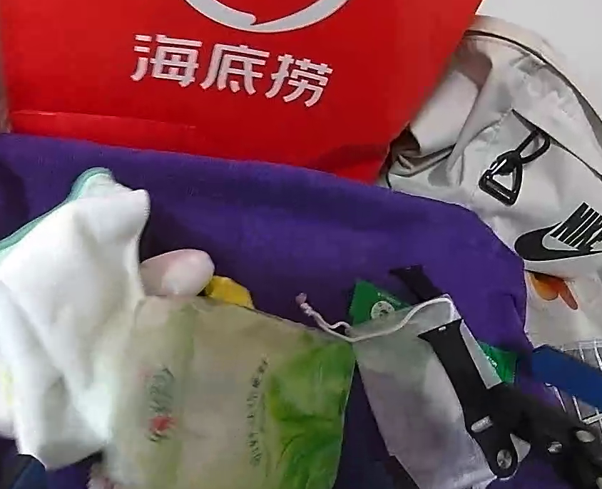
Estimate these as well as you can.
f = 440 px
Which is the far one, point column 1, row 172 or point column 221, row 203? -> point column 221, row 203
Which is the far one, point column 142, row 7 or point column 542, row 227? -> point column 542, row 227
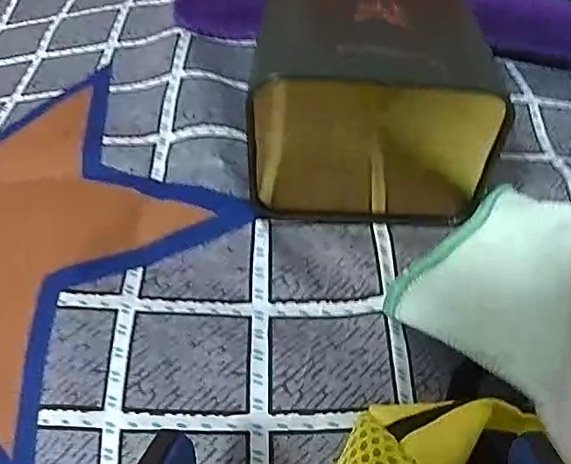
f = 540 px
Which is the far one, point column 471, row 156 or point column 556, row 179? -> point column 556, row 179
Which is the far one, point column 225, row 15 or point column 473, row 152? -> point column 225, row 15
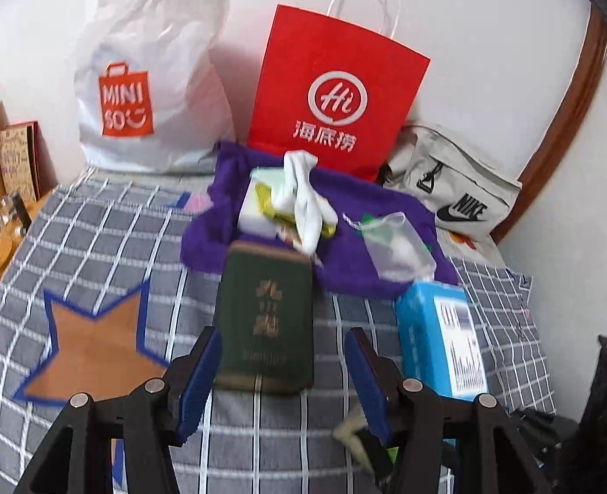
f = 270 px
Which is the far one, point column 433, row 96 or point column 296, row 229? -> point column 433, row 96
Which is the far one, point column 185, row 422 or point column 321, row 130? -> point column 321, row 130
